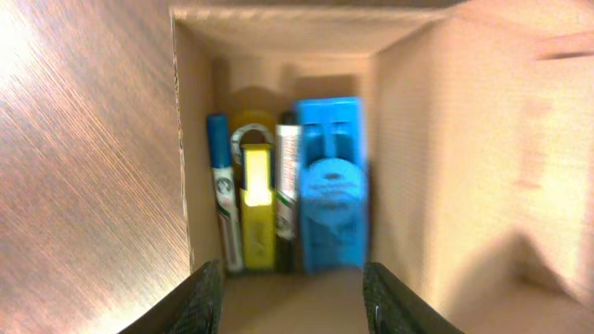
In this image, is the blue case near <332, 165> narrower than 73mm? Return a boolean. true
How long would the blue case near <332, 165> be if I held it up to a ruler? 144mm
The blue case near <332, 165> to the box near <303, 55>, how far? 93mm
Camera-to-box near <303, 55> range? 246mm
